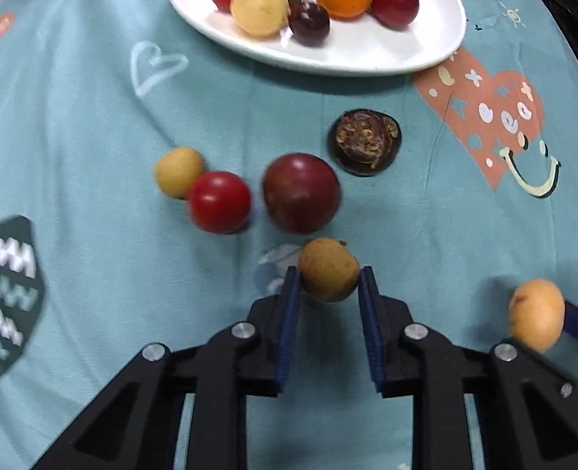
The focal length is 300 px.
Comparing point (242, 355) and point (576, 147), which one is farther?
point (576, 147)

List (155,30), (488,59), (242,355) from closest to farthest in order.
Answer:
(242,355) < (155,30) < (488,59)

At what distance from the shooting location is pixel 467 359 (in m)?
0.071

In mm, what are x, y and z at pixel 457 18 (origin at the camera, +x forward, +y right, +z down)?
(169, 136, -177)

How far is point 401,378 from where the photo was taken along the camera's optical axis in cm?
6.8

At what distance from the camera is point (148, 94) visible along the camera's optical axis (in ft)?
0.526

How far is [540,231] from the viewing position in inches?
6.89

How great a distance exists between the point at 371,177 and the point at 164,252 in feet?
0.409

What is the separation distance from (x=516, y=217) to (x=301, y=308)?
0.170 metres

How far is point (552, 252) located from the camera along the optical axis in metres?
0.173

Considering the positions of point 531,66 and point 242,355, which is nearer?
point 242,355

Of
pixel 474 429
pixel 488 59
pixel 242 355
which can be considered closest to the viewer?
pixel 242 355

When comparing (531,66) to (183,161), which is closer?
(183,161)

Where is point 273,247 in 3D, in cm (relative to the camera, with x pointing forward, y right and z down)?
(15.8, -0.8, 0.7)

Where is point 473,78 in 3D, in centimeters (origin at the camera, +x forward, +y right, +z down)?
(18.8, 15.2, -12.8)

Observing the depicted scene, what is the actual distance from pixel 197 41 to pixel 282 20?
65 mm

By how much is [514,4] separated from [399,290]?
1.324 feet

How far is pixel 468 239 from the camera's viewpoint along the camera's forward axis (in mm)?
169

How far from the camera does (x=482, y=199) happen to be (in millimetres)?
175

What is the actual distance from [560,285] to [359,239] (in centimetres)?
18.8

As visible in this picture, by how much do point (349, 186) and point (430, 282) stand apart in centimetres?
7.6

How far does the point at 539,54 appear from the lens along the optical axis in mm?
201

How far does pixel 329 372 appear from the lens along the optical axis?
0.149 metres
